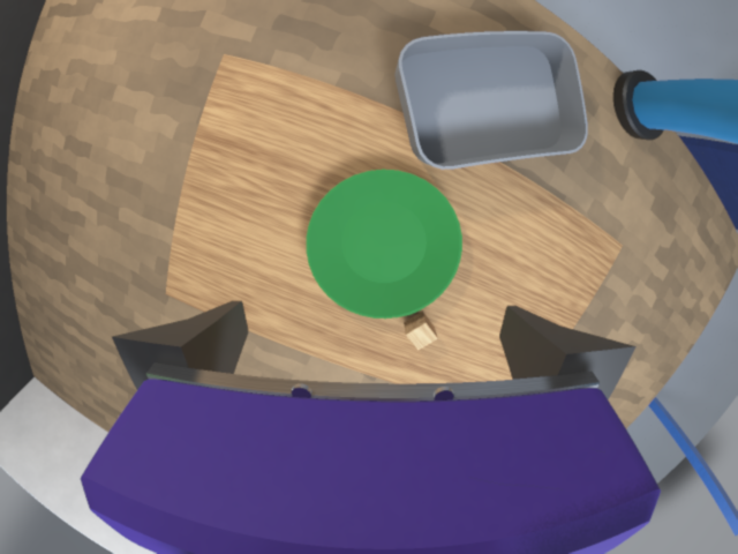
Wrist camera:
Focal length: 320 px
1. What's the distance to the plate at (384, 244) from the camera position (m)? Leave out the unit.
0.344
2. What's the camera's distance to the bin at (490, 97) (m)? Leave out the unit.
0.280
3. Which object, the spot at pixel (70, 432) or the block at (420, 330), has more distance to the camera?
spot at pixel (70, 432)
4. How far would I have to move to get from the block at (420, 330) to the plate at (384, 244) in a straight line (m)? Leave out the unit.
0.105
